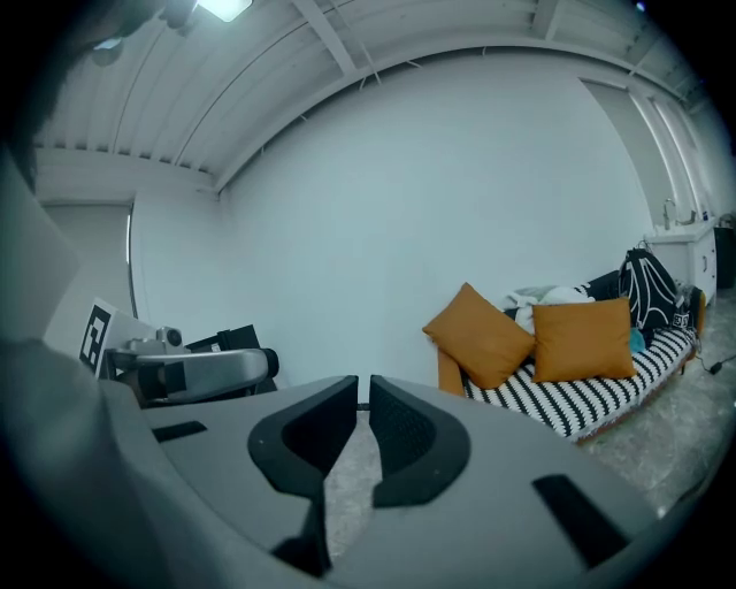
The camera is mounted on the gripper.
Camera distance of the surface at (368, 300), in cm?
120.5 centimetres

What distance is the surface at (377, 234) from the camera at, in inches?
43.9 inches

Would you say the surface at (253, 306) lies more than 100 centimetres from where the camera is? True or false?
true

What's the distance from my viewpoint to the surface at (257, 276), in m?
1.574 metres

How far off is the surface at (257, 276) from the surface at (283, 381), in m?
1.164 metres

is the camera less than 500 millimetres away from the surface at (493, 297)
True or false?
false

